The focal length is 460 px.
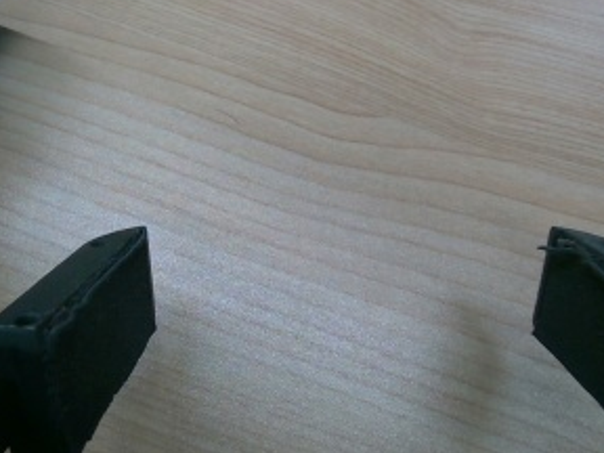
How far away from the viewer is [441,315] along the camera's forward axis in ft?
0.38

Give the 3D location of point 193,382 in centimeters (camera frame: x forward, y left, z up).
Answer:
(10.6, 2.5, -3.6)

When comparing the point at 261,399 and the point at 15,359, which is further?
the point at 261,399

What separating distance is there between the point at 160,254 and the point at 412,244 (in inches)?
2.62

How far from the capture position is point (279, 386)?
107 millimetres

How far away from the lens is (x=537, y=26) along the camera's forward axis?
159 millimetres

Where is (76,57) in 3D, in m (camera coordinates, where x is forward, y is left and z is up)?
(0.143, 0.072, 0.054)

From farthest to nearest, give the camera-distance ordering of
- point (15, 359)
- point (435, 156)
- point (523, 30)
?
1. point (523, 30)
2. point (435, 156)
3. point (15, 359)

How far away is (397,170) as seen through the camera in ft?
0.43

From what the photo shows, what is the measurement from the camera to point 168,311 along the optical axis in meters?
0.11

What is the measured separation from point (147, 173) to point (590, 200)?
0.417 ft

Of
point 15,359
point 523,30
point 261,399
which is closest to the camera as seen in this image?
point 15,359

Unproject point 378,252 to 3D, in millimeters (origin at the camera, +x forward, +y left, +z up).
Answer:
(121, -20, -7)

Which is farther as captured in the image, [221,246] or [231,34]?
[231,34]

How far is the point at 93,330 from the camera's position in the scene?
6.9cm

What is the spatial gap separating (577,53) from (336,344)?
5.15 inches

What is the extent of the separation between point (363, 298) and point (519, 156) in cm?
6.6

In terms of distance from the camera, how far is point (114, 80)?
0.14m

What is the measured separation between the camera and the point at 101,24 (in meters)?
0.15

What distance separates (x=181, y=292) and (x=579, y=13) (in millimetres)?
168

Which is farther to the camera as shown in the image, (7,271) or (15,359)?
(7,271)

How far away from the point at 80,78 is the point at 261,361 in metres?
0.10

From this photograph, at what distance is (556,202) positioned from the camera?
0.427 ft
